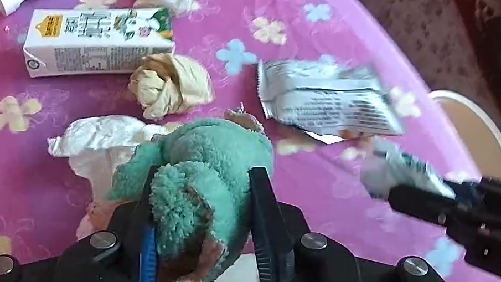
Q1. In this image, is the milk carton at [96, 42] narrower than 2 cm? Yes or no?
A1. no

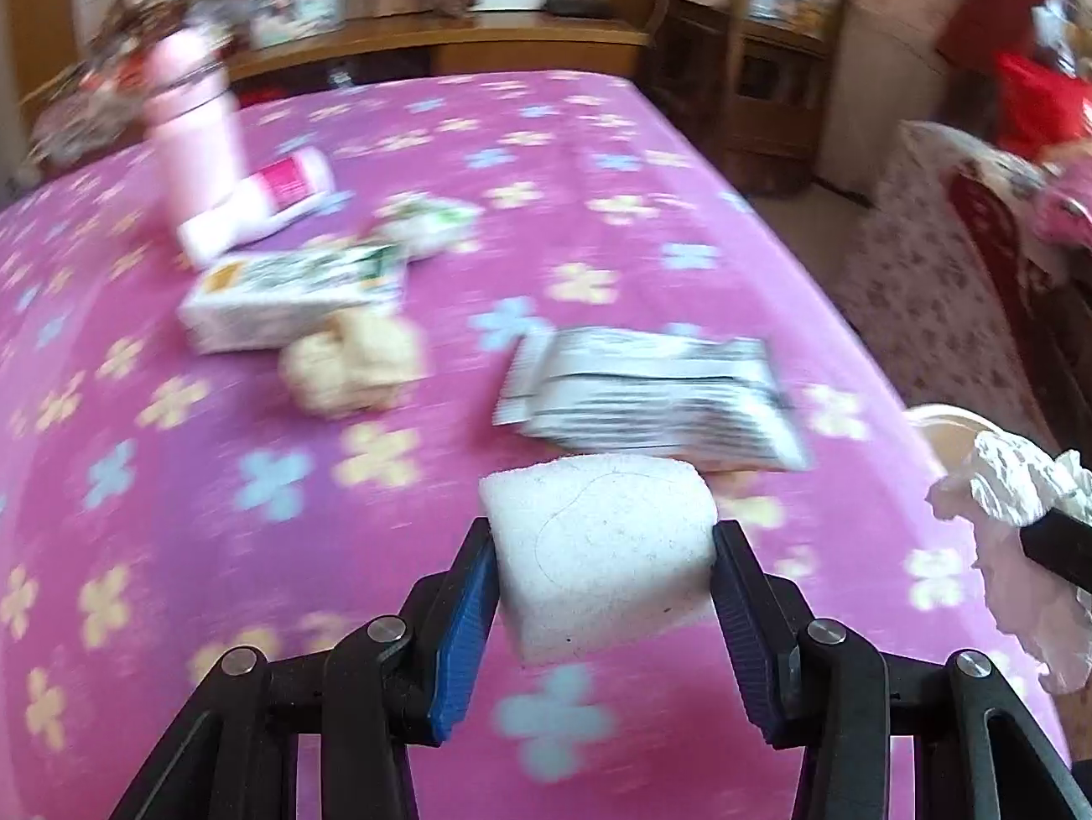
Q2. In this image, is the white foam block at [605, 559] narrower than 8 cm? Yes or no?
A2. yes

